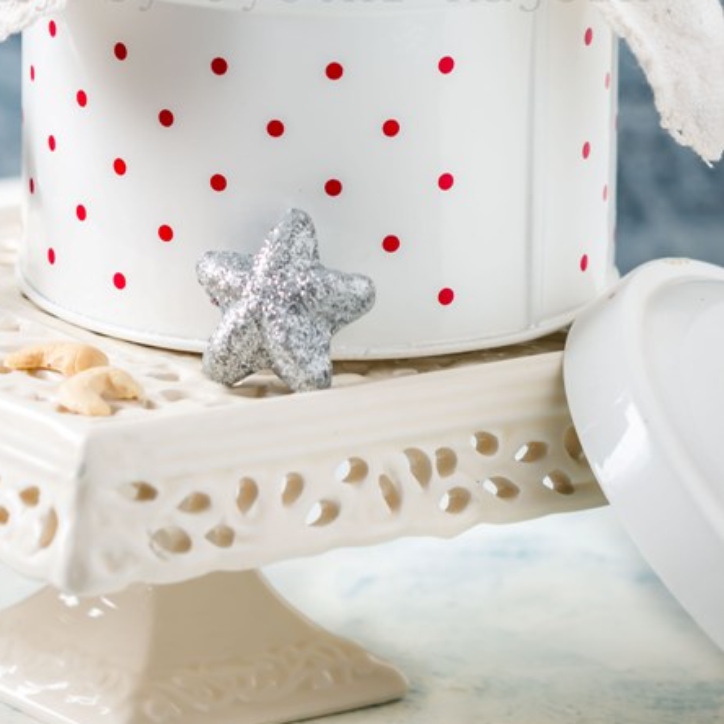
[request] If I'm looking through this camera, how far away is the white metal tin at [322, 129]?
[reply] 75.1 cm
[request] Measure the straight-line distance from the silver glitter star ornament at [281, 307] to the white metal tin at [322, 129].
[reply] 4.7 cm
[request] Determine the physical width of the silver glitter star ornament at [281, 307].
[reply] 4.1 cm
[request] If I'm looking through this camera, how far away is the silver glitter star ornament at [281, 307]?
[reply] 73.1 cm
